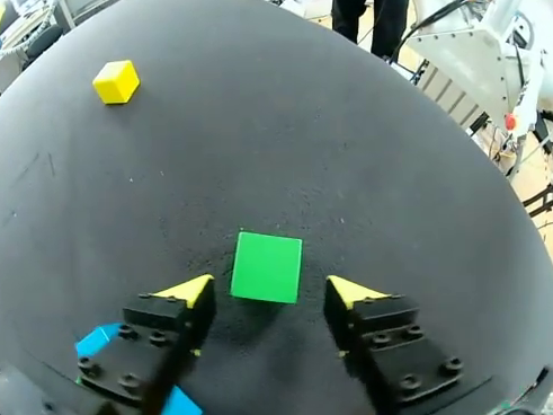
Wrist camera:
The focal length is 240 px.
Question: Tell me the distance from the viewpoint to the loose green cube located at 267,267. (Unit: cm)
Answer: About 10.3 cm.

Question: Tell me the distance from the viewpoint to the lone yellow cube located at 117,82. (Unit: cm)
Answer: About 16.0 cm.

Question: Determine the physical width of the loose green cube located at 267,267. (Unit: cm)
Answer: Roughly 3.1 cm.

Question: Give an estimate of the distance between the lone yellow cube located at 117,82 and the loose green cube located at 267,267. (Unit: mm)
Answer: Straight line: 192 mm.

